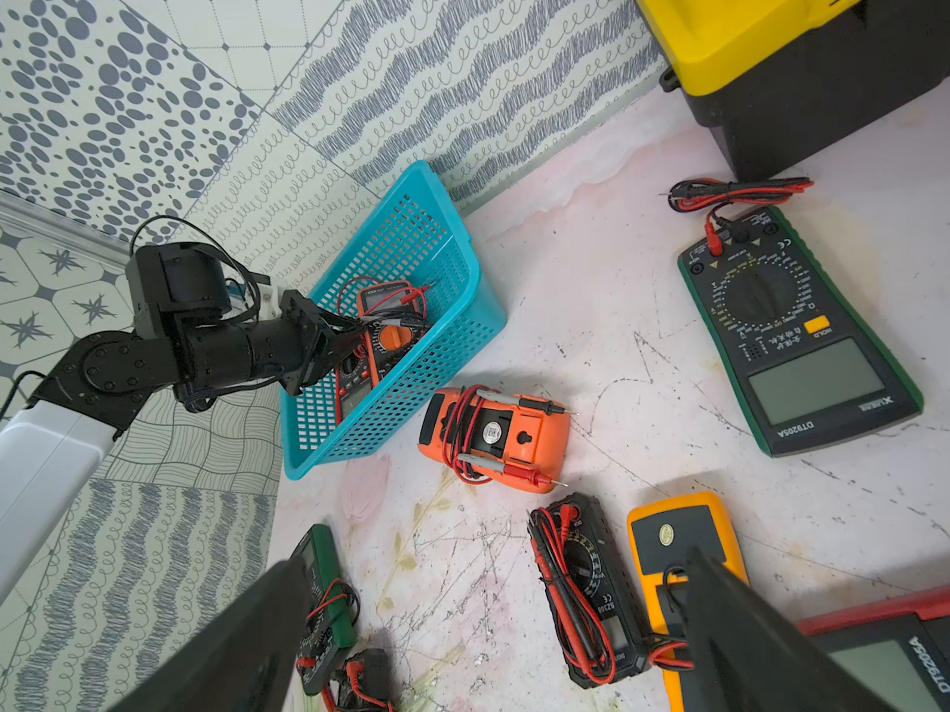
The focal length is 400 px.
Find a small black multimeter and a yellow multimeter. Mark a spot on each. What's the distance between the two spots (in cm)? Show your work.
Small black multimeter: at (822, 386), depth ~ 25.9 cm
Yellow multimeter: at (679, 523), depth ~ 28.0 cm
Gap across the image ~ 12.3 cm
Depth gap = 28.0 - 25.9 = 2.1 cm
Distance = sqrt(gap across the image**2 + depth gap**2) = sqrt(12.3**2 + 2.1**2) = 12.5 cm
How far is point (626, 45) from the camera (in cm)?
45.2
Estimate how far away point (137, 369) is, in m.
0.317
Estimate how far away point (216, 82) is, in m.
0.461
